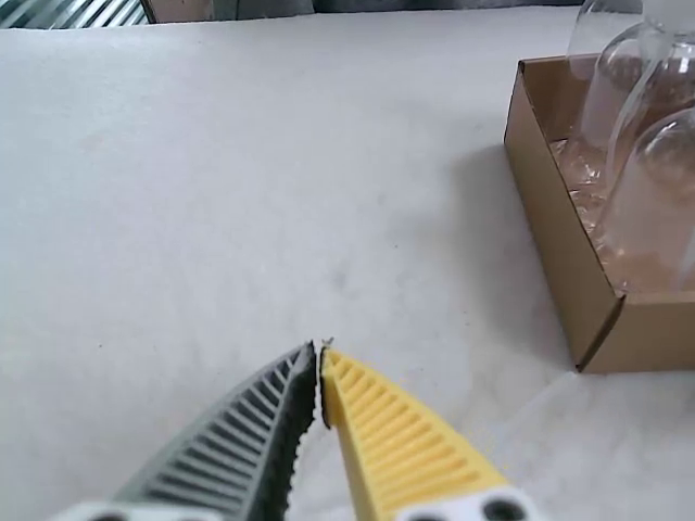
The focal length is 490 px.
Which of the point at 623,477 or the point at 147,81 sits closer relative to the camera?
the point at 623,477

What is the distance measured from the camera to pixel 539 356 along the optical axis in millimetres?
209

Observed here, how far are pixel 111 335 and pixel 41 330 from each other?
39 mm

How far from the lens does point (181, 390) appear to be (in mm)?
215

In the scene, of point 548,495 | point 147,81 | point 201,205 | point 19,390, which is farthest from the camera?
point 147,81

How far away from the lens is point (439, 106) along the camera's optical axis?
329mm

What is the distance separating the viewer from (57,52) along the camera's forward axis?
1.456 ft

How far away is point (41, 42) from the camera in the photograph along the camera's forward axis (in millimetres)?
462

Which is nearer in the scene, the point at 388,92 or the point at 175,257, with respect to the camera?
the point at 175,257

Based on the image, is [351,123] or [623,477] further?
[351,123]

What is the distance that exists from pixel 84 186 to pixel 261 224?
129mm

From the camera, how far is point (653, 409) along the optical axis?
0.190 m

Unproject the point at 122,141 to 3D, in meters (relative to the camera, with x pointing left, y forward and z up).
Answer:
(0.157, 0.341, 0.083)

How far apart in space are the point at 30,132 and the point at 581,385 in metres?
0.395

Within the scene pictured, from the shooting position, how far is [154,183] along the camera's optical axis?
30.7 cm

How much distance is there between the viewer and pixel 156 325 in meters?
0.239

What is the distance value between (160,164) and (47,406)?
164 millimetres

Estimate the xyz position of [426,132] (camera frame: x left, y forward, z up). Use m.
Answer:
(-0.049, 0.313, 0.082)

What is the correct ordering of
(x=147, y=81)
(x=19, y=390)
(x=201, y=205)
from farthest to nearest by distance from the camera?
(x=147, y=81)
(x=201, y=205)
(x=19, y=390)

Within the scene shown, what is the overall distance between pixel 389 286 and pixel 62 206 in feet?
0.693

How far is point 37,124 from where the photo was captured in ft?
1.211

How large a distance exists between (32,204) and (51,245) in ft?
0.155

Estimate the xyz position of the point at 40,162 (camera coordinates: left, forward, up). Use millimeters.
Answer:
(211, 337, 68)
